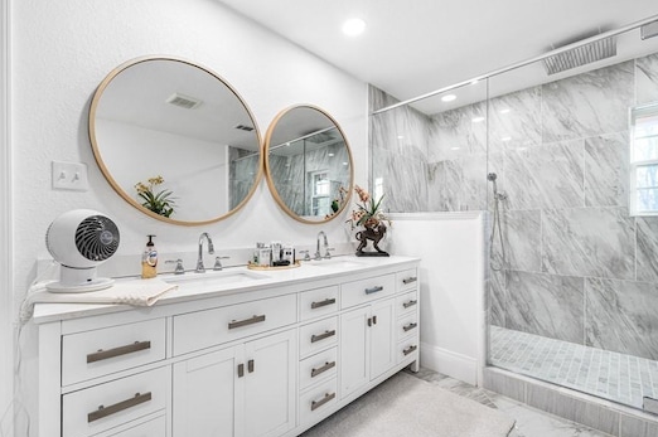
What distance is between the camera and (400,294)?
7.14 feet

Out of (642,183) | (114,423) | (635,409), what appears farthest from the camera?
(642,183)

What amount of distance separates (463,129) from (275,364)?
276 centimetres

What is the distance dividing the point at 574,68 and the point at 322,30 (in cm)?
215

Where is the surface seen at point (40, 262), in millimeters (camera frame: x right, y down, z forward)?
(-1209, 186, 1220)

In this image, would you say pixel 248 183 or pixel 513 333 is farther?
pixel 513 333

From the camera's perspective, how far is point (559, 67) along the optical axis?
2585mm

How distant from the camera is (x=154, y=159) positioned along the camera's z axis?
5.21ft

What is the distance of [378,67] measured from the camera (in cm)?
276

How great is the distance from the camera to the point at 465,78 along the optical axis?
9.93 ft

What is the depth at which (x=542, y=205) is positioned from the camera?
9.75 ft

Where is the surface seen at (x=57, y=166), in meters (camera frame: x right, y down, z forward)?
(-1.20, -0.23, 1.30)

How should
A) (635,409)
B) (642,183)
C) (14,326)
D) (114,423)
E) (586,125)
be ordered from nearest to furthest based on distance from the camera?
(114,423) → (14,326) → (635,409) → (642,183) → (586,125)

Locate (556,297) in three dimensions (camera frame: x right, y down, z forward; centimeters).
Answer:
(209, 74, 287)

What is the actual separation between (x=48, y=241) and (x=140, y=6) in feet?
4.36

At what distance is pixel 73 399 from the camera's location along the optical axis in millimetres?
850

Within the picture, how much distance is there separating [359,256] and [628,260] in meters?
2.13

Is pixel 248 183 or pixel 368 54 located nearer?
pixel 248 183

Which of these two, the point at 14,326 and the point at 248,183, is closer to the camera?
the point at 14,326

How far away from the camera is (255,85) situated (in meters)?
2.09

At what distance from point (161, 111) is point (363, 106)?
1885 mm

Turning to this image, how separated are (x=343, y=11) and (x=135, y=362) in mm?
2263

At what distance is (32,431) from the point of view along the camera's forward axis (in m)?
1.18
